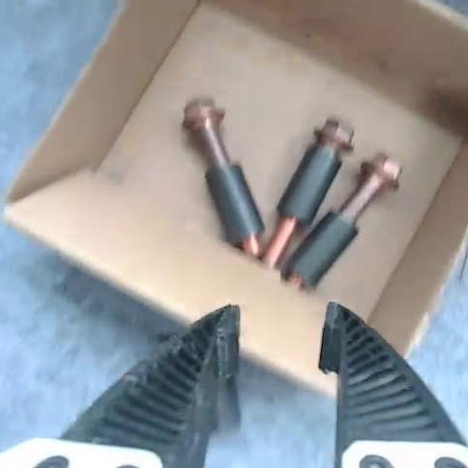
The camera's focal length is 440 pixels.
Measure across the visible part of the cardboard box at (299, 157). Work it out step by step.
True span ≈ 15.3 cm
Edges: (96, 55), (465, 241)
Span in pixels = sqrt((465 - 96)^2 + (241 - 55)^2) = 413 px
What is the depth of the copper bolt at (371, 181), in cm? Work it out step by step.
True span ≈ 3.0 cm
Edges: (342, 205), (395, 163)
Span in pixels = sqrt((395 - 342)^2 + (205 - 163)^2) = 68 px
Depth = focal length * true span / span in pixels = 440 * 3.0 / 68 = 19.4 cm
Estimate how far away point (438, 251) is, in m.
0.178
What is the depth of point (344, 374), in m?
0.093
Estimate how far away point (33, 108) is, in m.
0.208
